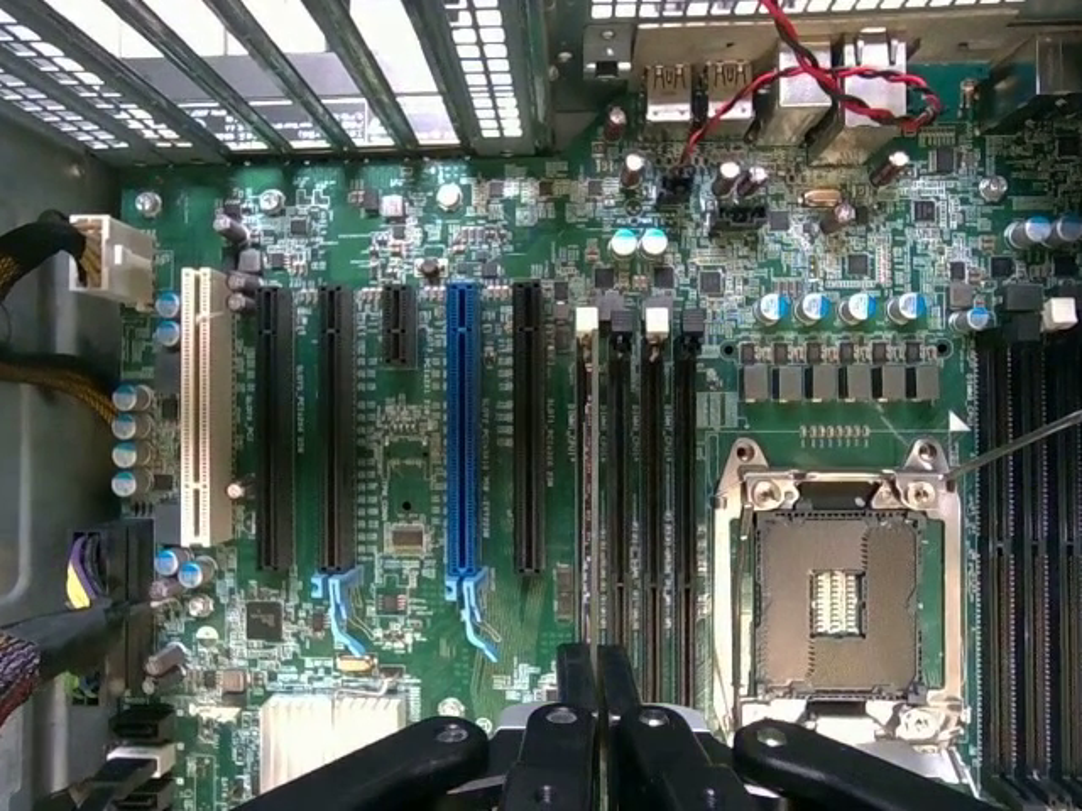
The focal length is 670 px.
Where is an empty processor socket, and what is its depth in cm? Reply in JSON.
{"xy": [836, 600], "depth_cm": 20.7}
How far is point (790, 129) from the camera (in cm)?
19.8
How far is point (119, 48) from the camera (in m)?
0.154
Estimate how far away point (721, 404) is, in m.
0.211
